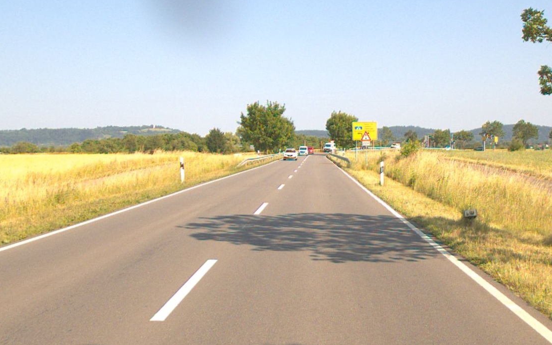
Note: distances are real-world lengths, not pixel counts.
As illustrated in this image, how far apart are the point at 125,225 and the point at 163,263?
5.68m

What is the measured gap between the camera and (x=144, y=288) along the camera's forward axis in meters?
9.04

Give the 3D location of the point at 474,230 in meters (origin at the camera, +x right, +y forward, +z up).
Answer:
(3.73, 15.04, -1.05)

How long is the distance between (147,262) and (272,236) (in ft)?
11.9

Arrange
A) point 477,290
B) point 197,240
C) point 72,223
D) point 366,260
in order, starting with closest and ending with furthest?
1. point 477,290
2. point 366,260
3. point 197,240
4. point 72,223

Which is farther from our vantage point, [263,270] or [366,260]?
[366,260]

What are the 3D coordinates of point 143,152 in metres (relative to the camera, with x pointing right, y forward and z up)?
(-10.31, 64.08, 1.47)

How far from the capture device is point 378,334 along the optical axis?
6.73m

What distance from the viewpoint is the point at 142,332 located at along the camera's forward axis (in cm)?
692

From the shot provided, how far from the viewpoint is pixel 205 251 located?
12.5 m

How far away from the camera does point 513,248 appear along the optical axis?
1228cm

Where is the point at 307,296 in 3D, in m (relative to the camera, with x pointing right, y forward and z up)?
(0.33, 8.59, -1.25)

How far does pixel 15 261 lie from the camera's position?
37.5 feet

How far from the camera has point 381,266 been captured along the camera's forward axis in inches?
422

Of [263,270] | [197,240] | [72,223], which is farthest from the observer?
[72,223]

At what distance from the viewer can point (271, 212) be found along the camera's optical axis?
64.3 feet

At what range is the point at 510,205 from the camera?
2139 cm

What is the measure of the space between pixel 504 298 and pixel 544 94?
5.27m

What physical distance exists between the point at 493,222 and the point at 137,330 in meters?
12.9

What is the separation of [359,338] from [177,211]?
1408 cm

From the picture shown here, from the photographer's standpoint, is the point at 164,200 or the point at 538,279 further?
the point at 164,200

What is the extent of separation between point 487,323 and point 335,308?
154 cm

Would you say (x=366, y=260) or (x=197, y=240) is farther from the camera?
(x=197, y=240)
